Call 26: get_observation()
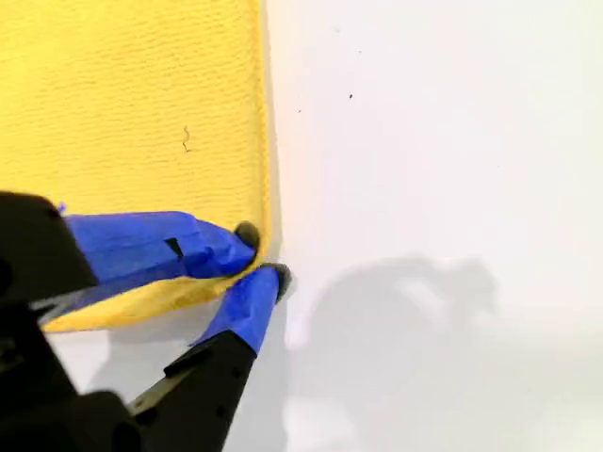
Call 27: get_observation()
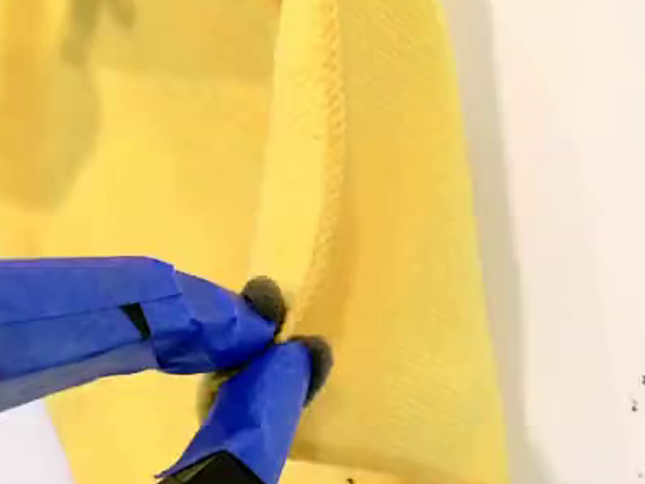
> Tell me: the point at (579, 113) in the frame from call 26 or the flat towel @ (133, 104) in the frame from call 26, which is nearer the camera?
the point at (579, 113) in the frame from call 26
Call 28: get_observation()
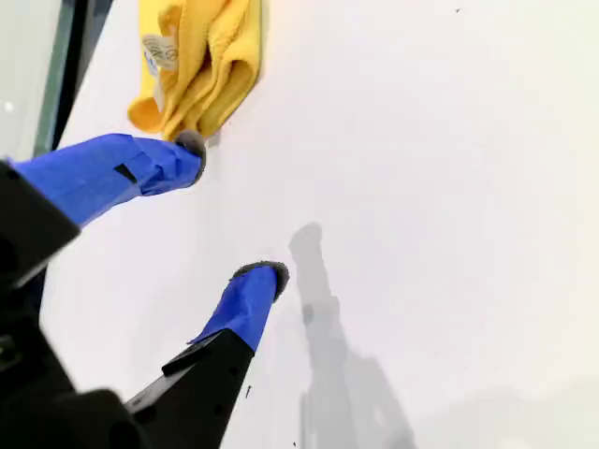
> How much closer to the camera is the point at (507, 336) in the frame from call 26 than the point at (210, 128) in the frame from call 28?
13.0 cm
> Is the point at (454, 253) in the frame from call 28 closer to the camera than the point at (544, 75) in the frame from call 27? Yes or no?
yes
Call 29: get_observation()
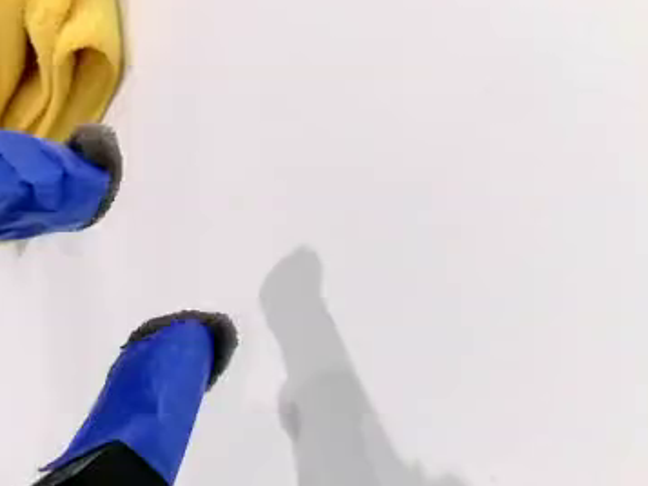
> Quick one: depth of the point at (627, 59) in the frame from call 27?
roughly 19.8 cm
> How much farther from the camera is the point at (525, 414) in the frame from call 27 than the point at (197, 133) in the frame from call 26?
7.2 cm
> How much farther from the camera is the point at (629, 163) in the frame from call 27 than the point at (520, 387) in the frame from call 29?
5.7 cm
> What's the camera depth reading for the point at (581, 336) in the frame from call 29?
roughly 13.7 cm
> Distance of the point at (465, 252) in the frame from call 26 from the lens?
roughly 14.4 cm
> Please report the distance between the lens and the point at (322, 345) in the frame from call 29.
roughly 17.8 cm
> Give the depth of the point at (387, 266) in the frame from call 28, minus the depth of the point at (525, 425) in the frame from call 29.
2.3 cm
